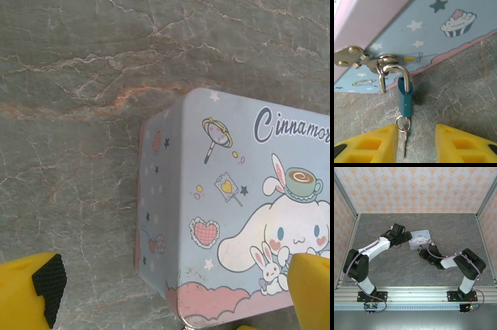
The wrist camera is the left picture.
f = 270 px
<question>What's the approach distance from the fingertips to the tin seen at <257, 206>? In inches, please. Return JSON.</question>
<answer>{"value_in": 2.5}</answer>
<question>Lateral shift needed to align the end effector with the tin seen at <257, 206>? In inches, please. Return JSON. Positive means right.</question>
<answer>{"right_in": 1.9}</answer>
